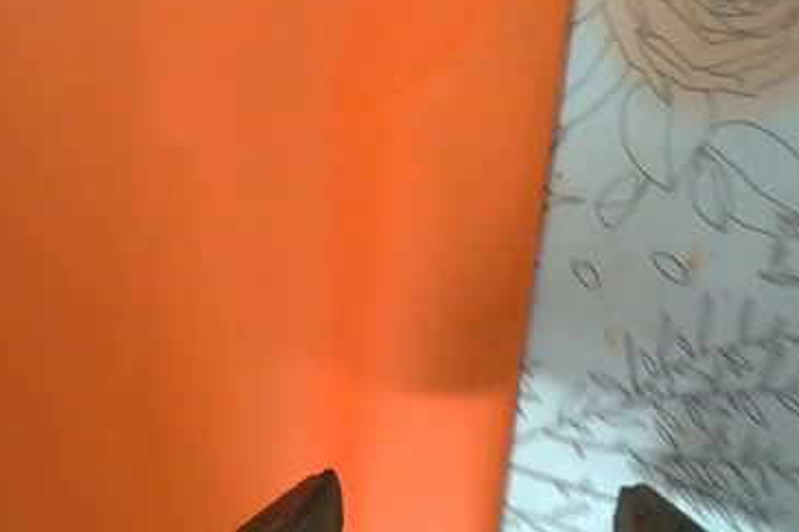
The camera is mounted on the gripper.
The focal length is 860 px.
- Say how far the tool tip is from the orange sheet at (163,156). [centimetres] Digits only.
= 10.1
